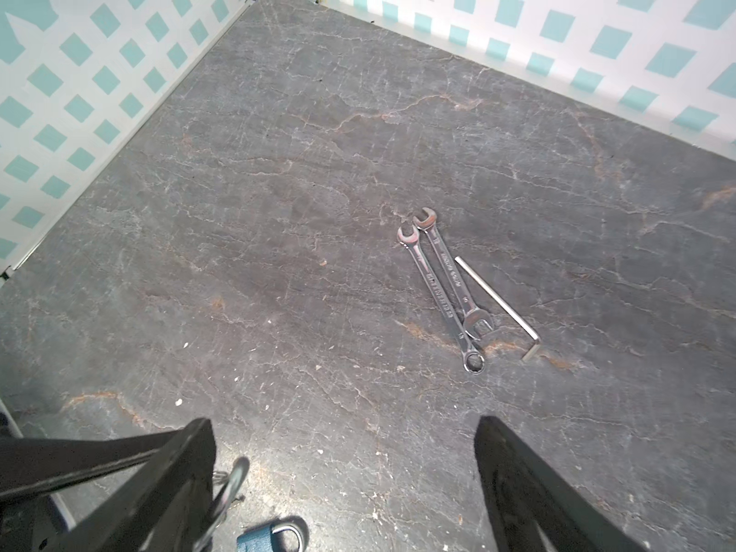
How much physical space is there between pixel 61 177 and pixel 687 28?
2.778ft

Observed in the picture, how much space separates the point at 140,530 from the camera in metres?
0.062

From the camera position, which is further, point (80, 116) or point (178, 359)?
point (80, 116)

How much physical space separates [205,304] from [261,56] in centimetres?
38.3

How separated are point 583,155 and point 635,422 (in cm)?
26.4

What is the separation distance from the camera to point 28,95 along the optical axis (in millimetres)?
393

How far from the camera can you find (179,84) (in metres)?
0.487

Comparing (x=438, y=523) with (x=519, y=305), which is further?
(x=519, y=305)

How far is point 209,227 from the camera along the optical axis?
40.1 centimetres

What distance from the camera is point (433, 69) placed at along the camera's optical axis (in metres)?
0.429

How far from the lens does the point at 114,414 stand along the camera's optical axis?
0.347 m

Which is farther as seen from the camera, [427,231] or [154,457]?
[427,231]

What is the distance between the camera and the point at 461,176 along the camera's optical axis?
381 mm

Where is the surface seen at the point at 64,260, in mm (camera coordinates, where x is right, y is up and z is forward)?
(-440, 21, 413)

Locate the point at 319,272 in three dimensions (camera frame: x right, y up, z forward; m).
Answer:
(-0.060, 0.005, 0.368)

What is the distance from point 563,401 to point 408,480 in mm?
162

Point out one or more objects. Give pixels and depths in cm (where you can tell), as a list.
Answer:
- shackle (232, 483)
- hex key (498, 306): 33.7 cm

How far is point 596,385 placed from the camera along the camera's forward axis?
31.0cm
